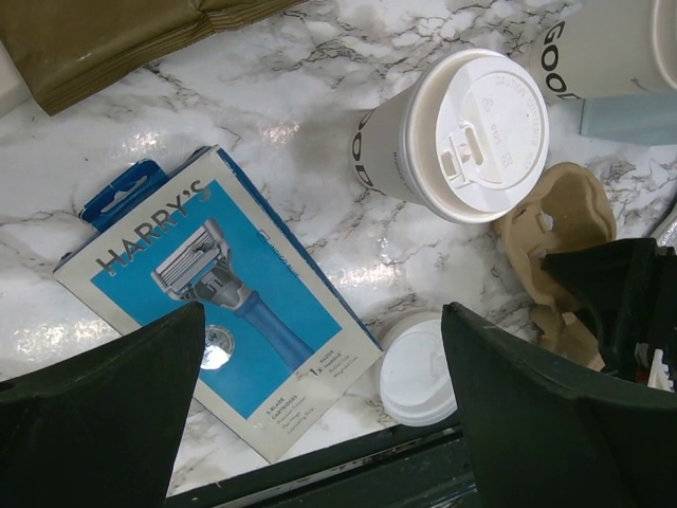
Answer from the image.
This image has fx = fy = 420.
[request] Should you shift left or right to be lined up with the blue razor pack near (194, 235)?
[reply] left
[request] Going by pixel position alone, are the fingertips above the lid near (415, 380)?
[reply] yep
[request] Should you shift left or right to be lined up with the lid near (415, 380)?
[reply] right
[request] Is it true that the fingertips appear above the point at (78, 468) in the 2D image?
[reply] yep
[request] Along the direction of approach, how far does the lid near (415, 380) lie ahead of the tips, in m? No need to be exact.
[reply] 0.06 m
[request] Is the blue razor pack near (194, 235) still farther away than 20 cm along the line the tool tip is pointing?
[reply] nope
